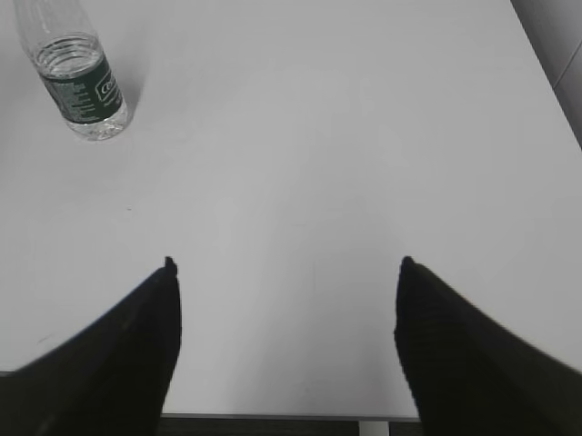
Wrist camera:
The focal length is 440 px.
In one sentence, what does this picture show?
A camera above a robot gripper looks down at a white table that is bare except for a green-labelled clear bottle.
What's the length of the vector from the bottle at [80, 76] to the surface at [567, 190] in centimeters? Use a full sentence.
Going straight from the bottle at [80, 76] to the surface at [567, 190] covers 44.9 cm.
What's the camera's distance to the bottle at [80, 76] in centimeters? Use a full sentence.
From the viewpoint of this photo, the bottle at [80, 76] is 38.4 cm away.
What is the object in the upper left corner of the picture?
A clear plastic bottle with a green label
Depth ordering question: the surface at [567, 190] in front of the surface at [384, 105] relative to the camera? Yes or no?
Yes
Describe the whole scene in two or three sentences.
A mostly empty white tabletop fills the view, with a clear plastic bottle with a green label standing near the upper left corner. Two dark gripper fingers reach in from the bottom left and bottom right. A darker area is visible past the table's edge at the right and along the bottom.
